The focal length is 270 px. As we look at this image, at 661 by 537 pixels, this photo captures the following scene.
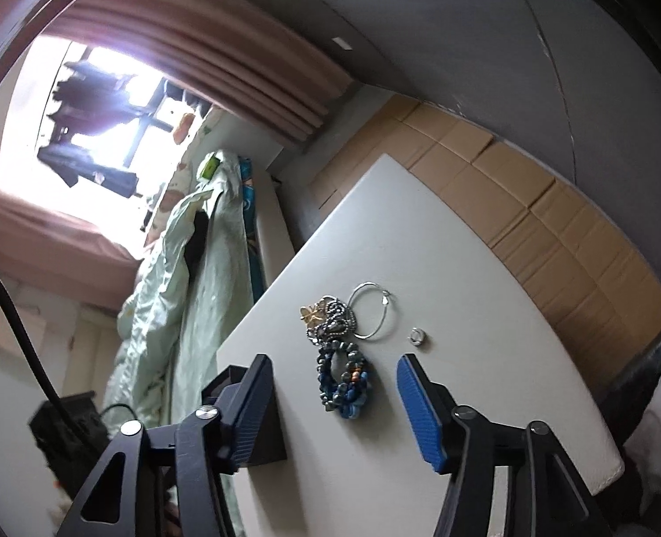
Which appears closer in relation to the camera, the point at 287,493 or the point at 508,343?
the point at 508,343

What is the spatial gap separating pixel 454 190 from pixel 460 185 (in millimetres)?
21

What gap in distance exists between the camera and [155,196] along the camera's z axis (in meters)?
1.726

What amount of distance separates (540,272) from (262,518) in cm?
65.7

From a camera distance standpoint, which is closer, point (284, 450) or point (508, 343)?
point (508, 343)

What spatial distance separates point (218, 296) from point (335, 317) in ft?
1.386

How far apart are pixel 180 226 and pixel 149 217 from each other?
1.585 meters

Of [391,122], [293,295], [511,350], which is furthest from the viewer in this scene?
[391,122]

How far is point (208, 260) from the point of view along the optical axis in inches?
27.36

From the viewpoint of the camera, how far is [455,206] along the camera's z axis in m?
0.675

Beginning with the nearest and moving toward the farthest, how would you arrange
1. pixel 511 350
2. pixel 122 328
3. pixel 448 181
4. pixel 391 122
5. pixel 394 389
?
pixel 511 350 < pixel 394 389 < pixel 448 181 < pixel 391 122 < pixel 122 328

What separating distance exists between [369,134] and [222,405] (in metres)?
1.238

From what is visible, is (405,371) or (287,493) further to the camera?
(287,493)

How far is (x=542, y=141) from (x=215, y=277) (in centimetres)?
85.6

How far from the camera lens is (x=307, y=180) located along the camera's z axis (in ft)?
4.472

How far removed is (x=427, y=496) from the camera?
126mm

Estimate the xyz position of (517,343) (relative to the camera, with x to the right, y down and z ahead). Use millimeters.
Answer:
(112, 42, 129)

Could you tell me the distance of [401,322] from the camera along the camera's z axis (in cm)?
20.2

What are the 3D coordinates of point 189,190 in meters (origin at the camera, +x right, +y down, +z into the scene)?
(-0.905, -0.522, 1.541)

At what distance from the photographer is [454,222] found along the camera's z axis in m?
0.191

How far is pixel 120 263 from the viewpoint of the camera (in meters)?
1.548

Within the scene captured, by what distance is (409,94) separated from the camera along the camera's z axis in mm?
971

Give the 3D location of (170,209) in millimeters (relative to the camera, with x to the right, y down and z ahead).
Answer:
(-1078, -418, 1575)
